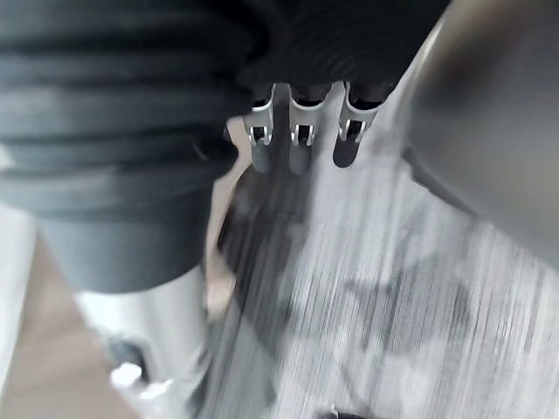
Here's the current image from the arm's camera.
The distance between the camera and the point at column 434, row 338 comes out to 42.1 centimetres.
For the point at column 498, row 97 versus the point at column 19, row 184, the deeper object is the point at column 498, row 97.
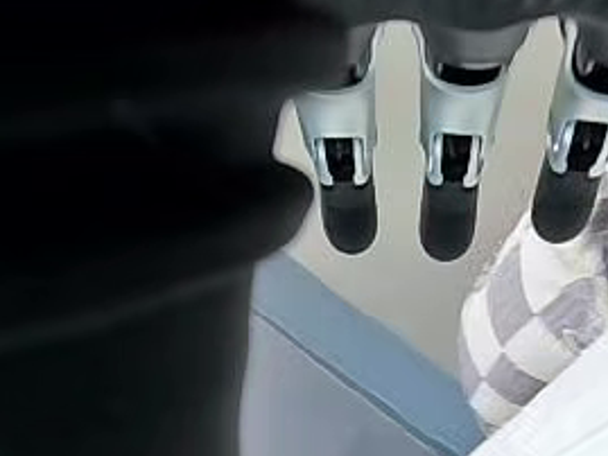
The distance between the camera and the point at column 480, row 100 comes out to 15.7 centimetres.
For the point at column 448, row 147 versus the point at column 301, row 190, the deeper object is the point at column 448, row 147.
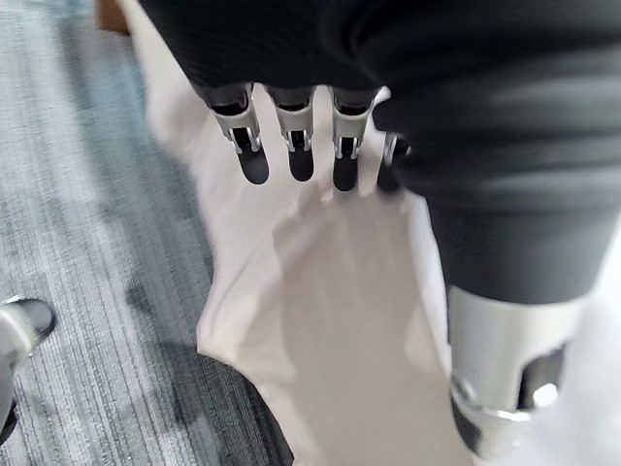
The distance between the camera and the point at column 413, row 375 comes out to 20.1 centimetres.
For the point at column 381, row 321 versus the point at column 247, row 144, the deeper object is the point at column 381, row 321.
